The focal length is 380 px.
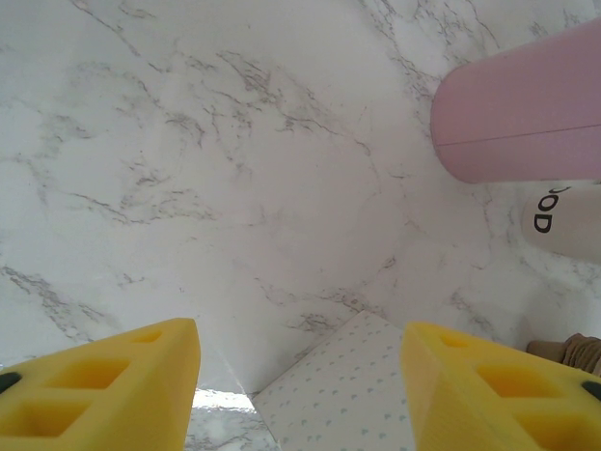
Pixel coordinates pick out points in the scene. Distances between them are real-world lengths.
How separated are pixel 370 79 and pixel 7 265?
269 millimetres

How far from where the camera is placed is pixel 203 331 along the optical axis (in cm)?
25.3

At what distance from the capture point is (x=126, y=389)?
61mm

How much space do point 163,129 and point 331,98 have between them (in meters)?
0.122

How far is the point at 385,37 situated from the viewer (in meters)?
0.293

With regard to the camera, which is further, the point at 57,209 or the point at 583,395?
the point at 57,209

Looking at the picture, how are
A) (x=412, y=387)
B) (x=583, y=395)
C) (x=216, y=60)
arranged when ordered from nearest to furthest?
(x=583, y=395)
(x=412, y=387)
(x=216, y=60)

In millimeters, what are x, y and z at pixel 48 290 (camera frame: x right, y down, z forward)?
(-144, 37, 212)

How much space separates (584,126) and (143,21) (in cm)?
26.5

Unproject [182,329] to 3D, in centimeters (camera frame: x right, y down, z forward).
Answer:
(-2.6, 2.3, 8.4)

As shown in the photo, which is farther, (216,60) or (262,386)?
(262,386)

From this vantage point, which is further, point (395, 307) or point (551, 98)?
point (395, 307)

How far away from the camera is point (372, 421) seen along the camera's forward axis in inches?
7.73

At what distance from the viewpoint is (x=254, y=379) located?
0.891 feet

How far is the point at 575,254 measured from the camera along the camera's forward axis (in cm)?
34.3

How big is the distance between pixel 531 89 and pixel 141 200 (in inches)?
10.14

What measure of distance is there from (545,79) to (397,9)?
12.6cm

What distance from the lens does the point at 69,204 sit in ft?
0.699

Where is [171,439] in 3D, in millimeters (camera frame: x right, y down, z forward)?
(-27, 45, 78)

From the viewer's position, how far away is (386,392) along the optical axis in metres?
0.210

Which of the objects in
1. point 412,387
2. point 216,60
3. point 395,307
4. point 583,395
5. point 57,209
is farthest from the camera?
point 395,307

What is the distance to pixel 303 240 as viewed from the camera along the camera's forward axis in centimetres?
27.8

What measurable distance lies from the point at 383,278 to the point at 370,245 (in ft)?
0.102
